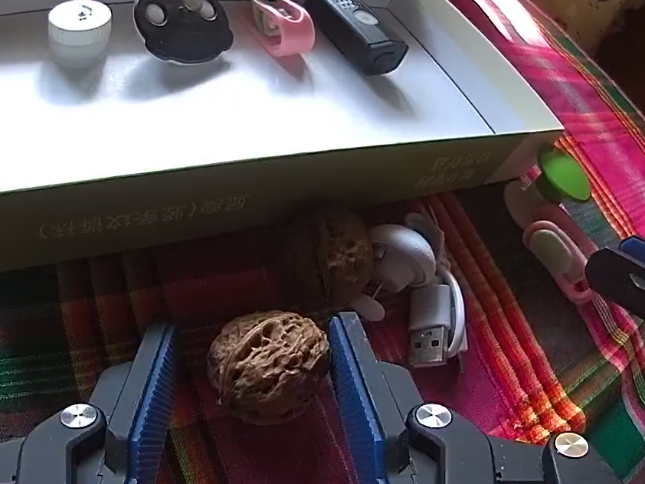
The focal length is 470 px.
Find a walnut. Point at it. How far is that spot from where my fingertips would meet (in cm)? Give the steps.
Where the fingertips would meet: at (253, 329), depth ≈ 13.1 cm
Walnut: at (269, 361), depth ≈ 10.7 cm
Ahead = object depth - fingertip depth = 10.7 - 13.1 = -2.4 cm
Right of the fingertips ≈ 0.4 cm
Down from the fingertips ≈ 0.2 cm
Distance = √(ahead² + right² + down²) = √((-2.4)² + 0.4² + 0.2²) = 2.4 cm
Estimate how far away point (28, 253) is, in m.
0.120
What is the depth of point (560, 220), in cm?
18.1
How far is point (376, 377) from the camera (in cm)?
9.0
